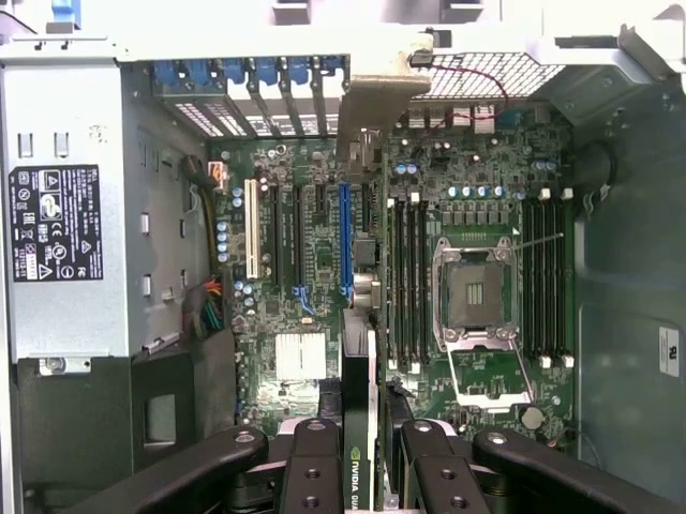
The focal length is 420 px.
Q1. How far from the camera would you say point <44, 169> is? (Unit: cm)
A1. 23.3cm

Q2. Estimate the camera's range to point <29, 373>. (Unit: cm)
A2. 23.5cm

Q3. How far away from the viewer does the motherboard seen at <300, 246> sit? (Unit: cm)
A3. 37.5cm

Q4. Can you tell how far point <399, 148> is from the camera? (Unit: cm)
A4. 37.8cm

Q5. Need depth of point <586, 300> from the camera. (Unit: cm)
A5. 36.4cm

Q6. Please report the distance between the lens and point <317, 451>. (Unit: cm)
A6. 9.3cm

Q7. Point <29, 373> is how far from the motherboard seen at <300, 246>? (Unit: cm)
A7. 21.2cm

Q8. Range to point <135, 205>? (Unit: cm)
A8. 24.8cm

